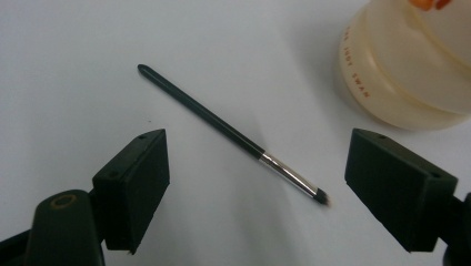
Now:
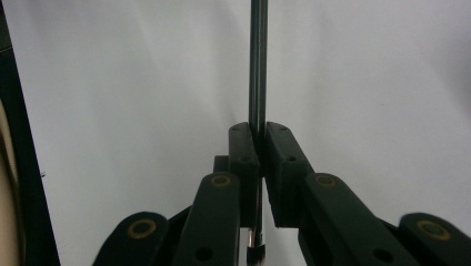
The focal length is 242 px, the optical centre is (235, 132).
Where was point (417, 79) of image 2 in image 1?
[273, 50]
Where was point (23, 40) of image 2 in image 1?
out of view
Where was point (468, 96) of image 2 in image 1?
[308, 68]
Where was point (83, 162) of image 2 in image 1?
out of view
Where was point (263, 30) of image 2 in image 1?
out of view
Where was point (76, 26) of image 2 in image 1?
out of view
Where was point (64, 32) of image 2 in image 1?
out of view
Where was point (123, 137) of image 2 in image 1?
out of view
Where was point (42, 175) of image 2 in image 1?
out of view
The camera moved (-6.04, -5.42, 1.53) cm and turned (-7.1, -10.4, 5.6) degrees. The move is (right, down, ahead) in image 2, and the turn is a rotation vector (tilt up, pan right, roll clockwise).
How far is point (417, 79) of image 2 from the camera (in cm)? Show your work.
Match in image 1: (273, 50)
Lens distortion: small
Without the rotation = (273, 50) rotated by (7.1, 10.4, -5.6) degrees = (313, 4)
Shift in x = 313 - 417 = -104 px
Pixels from centre = 313 - 235 = 78 px
Depth = (focal length * move right - pixels from centre * move ahead) / shift = (242 * (-6.04) - 78 * 1.53) / (-104) = (-1461.68 - 119.34) / (-104) = -1581.02 / (-104) = 15.2 cm
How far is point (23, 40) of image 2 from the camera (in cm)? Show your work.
Match in image 1: out of view, so can't triangulate
Depth ≈ 18.1 cm
